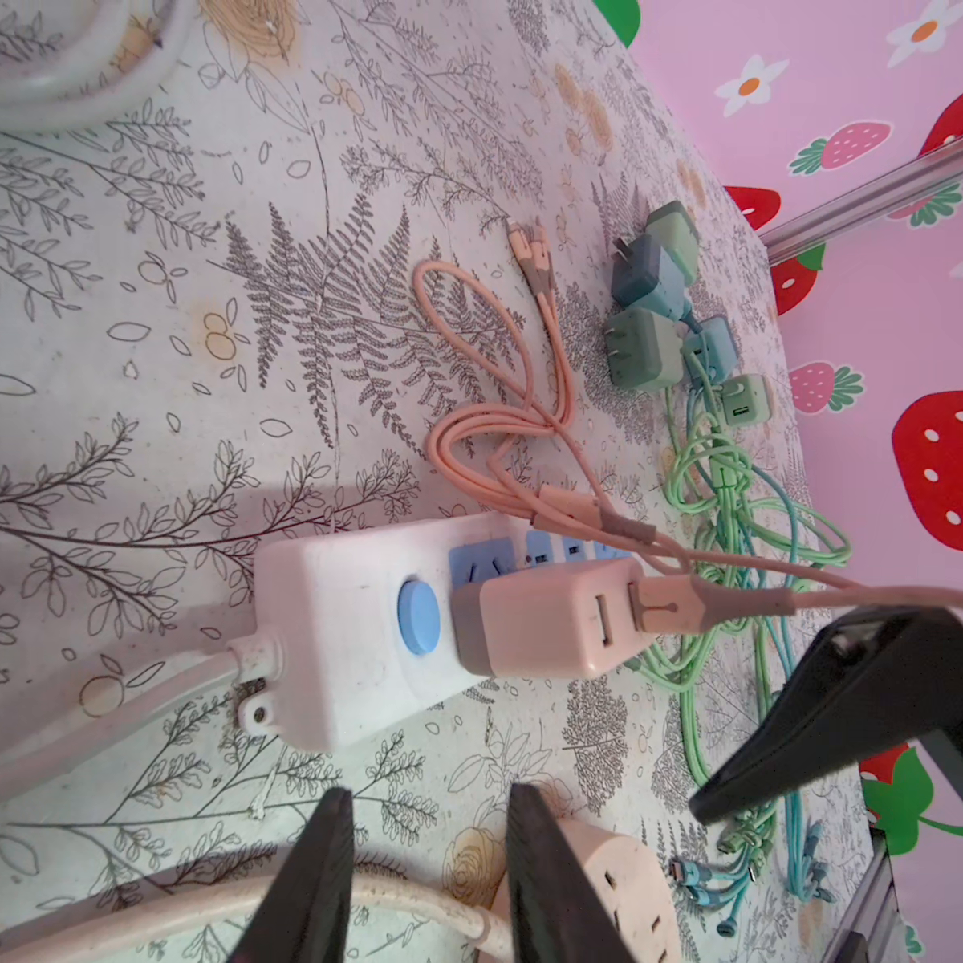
**Which would be the incorrect pick if the instruction was 'take the one on the left in this view', the pink plug located at <554, 615> or the white power strip located at <346, 615>?**
The pink plug.

**If a pointer moved straight across the picture from left to right, would it pass the pink plug located at <554, 615> before the white power strip located at <346, 615>?**
No.

